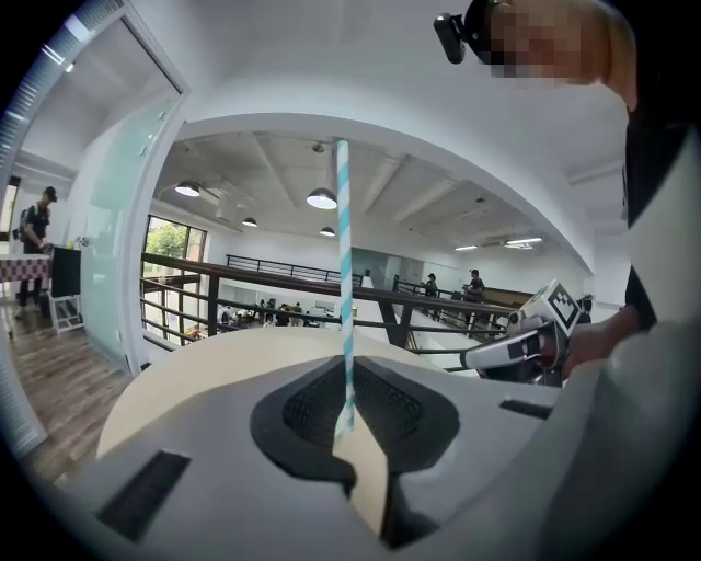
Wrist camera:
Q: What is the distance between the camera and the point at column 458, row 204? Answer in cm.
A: About 411.1 cm
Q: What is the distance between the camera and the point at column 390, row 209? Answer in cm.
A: About 597.9 cm
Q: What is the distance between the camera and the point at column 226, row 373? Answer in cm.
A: About 36.5 cm
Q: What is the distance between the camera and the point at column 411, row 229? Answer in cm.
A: About 686.1 cm
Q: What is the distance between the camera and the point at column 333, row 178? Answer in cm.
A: About 417.3 cm
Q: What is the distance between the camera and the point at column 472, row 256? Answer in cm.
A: About 677.2 cm
